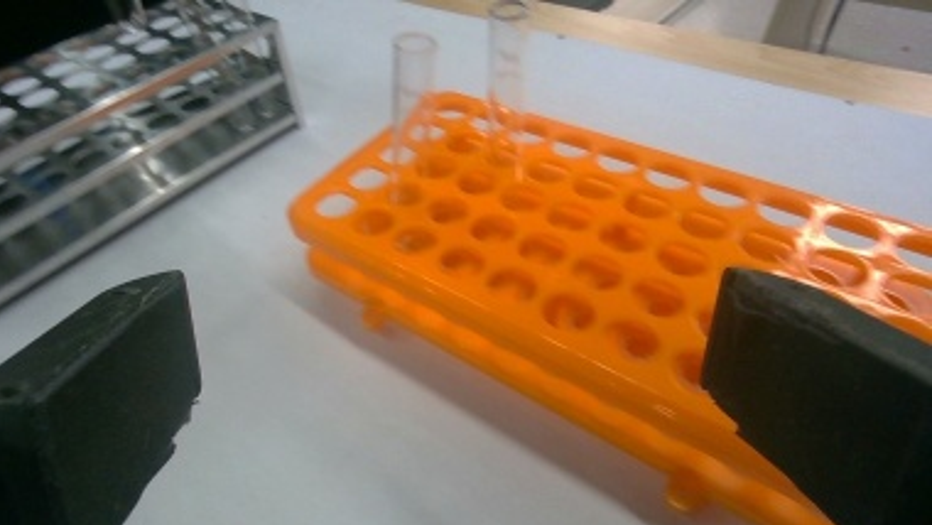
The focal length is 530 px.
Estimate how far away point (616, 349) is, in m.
0.173
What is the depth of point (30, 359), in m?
0.063
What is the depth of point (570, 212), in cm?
21.8
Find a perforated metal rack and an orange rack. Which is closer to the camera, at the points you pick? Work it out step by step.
Perforated metal rack: at (8, 209), depth: about 27.3 cm
Orange rack: at (548, 261), depth: about 20.5 cm
Compare the depths: 20.5 < 27.3
Closer to the camera: orange rack
